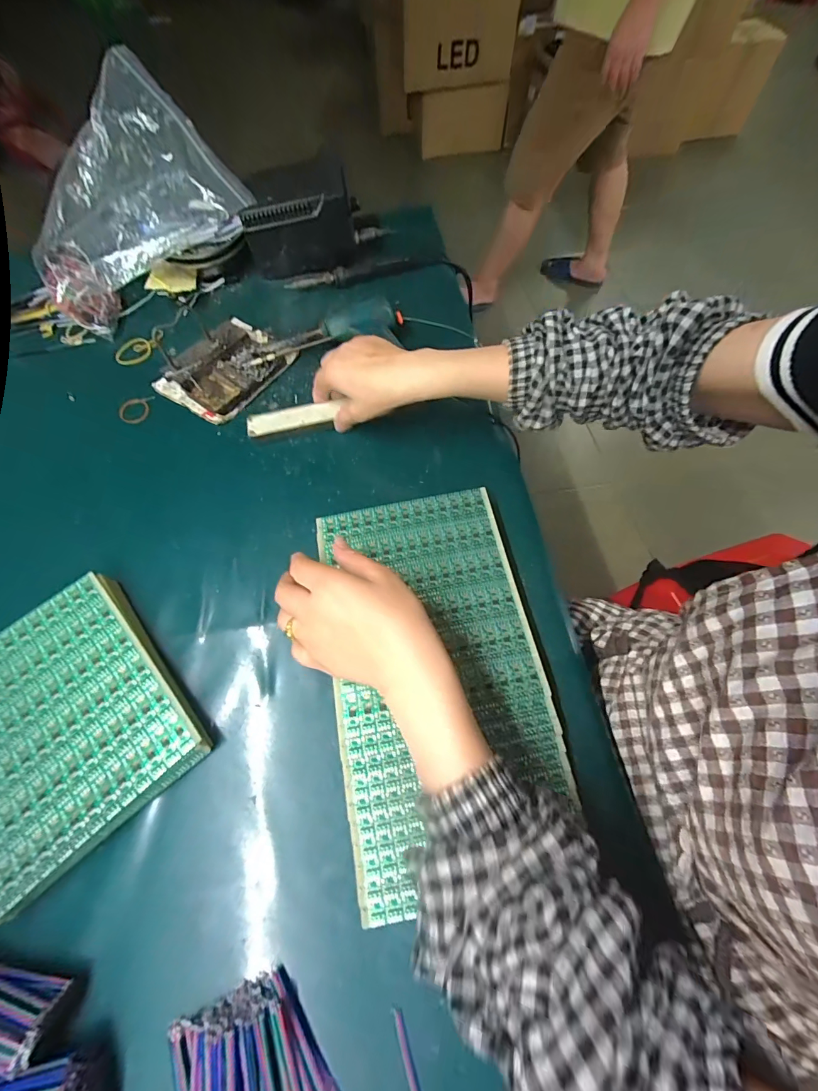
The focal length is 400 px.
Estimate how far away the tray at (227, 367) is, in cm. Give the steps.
Opposite edges: (181, 407), (262, 330)
True size ≈ 13.9 cm
Size in pixels = √((262 - 181)² + (407 - 330)²) = 112 px
Distance = focal length · true size / size in pixels = 400 · 13.9 / 112 = 49.6 cm
